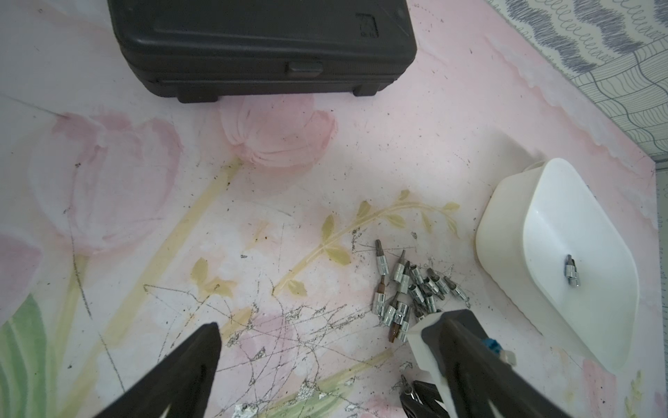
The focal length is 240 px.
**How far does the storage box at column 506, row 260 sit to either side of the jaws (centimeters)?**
right: 19.5

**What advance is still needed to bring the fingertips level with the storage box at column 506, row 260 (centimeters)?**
14.1

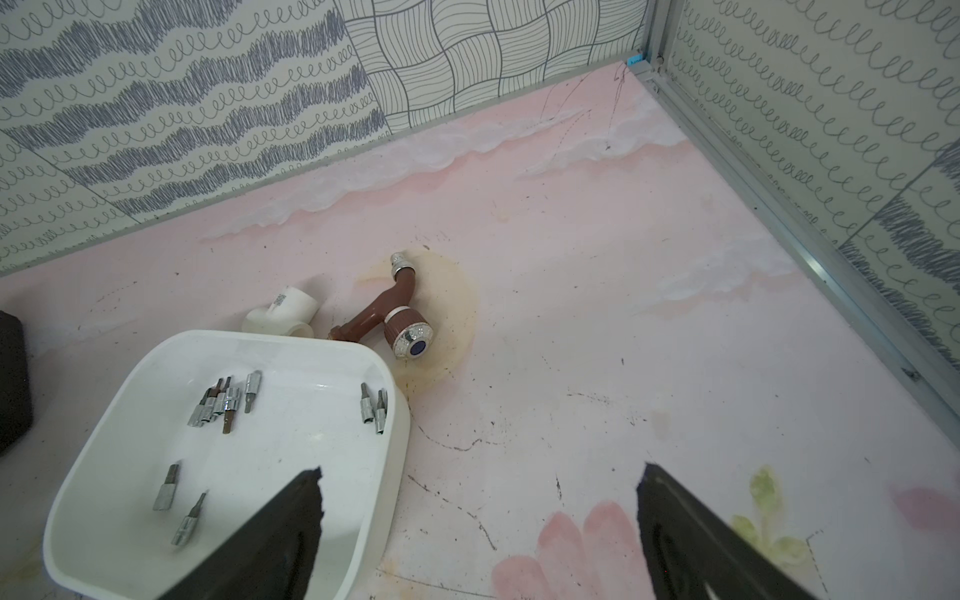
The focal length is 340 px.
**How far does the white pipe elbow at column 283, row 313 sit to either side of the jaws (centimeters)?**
left: 18.5

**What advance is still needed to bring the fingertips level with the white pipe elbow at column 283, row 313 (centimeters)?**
21.3

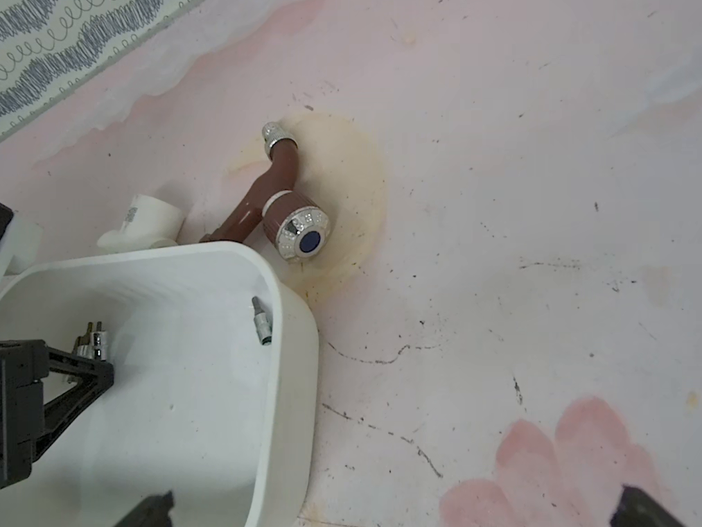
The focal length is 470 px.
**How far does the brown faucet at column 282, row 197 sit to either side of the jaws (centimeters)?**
left: 7.0

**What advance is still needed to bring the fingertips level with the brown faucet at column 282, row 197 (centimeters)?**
21.9

